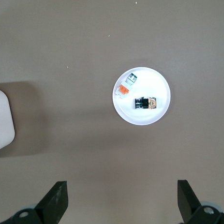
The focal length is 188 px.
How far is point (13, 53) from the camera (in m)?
0.61
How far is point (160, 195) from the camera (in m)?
0.67
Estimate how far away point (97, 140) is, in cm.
64.7
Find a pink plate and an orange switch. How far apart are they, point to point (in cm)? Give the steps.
Pink plate: at (160, 108), depth ≈ 61.4 cm
Orange switch: at (145, 103), depth ≈ 60.5 cm
Gap across the image ≈ 5.0 cm
Depth gap = 61.4 − 60.5 = 0.9 cm
Total distance = √(gap across the image² + depth gap²) = √(5.0² + 0.9²) = 5.1 cm
